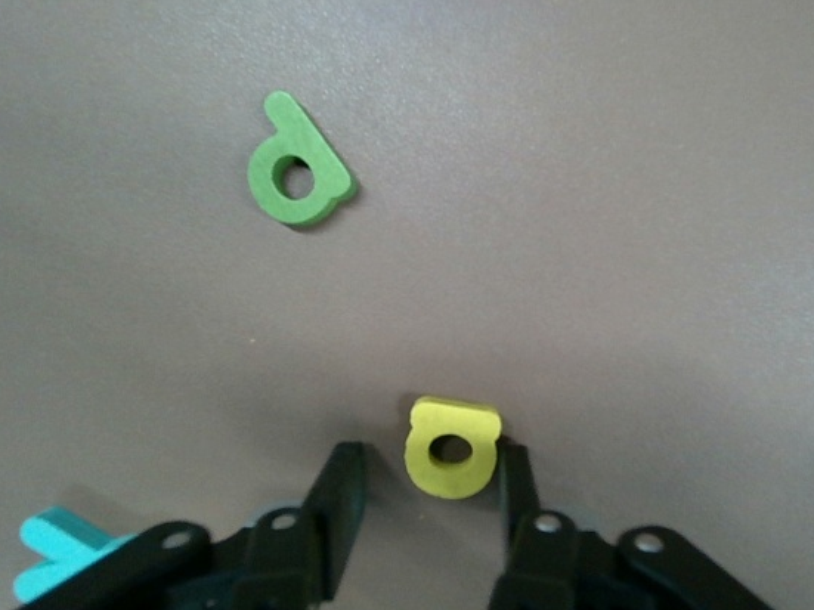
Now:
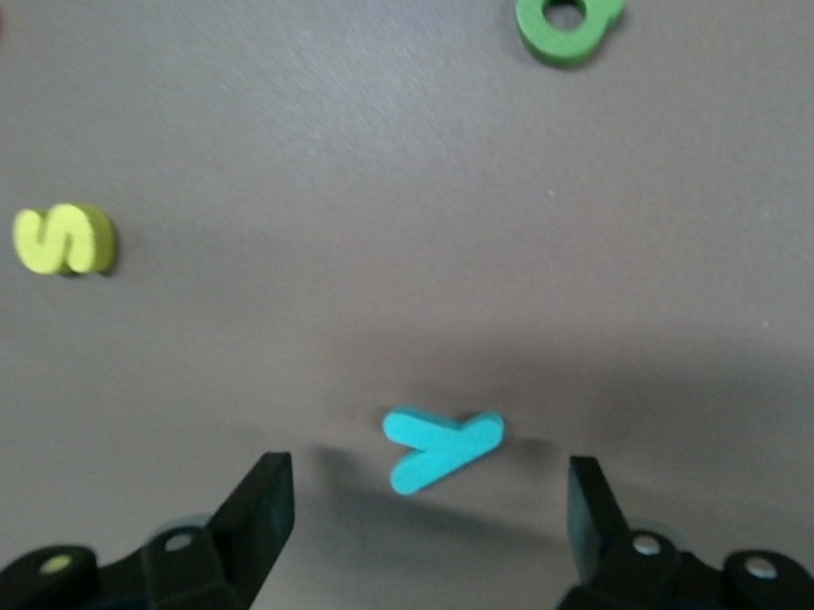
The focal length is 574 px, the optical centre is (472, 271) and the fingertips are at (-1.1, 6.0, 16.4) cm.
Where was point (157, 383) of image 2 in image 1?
out of view
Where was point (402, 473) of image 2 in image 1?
[26, 581]
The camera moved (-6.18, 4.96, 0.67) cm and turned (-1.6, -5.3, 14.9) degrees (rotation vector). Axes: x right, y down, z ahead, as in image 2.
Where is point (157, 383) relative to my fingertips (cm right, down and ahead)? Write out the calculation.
In image 1: out of view, so can't triangulate
Depth by eye ≈ 17.2 cm
Right of the camera = (x − centre x) × depth / focal length = (157 − 472) × 17.2 / 574 = -9.4 cm
Down from the camera = (y − centre y) × depth / focal length = (383 − 271) × 17.2 / 574 = 3.4 cm
From the fingertips = (right, down, depth) − fingertips = (-9.4, 3.4, 17.2) − (-1.1, 6.0, 16.4) = (-8.3, -2.6, 0.8) cm
Is that point where the fingertips would close? no
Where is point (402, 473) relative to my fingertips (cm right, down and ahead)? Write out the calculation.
In image 1: (26, 581)
Lens distortion: small
Without the rotation = (26, 581) rotated by (1.6, 5.3, -14.9) degrees = (195, 634)
Parallax in x = 195 − 402 = -207 px
Pixels from centre = 195 − 472 = -277 px
Depth = (focal length × move right − pixels from centre × move ahead) / parallax = (574 × (-6.18) − (-277) × 0.67) / (-207) = (-3547.32 − (-185.59)) / (-207) = -3361.73 / (-207) = 16.2 cm
Right of the camera = (x − centre x) × depth / focal length = (402 − 472) × 16.2 / 574 = -2.0 cm
Down from the camera = (y − centre y) × depth / focal length = (473 − 271) × 16.2 / 574 = 5.7 cm
From the fingertips = (right, down, depth) − fingertips = (-2.0, 5.7, 16.2) − (-1.1, 6.0, 16.4) = (-0.9, -0.3, -0.2) cm
Is that point where the fingertips would close? yes
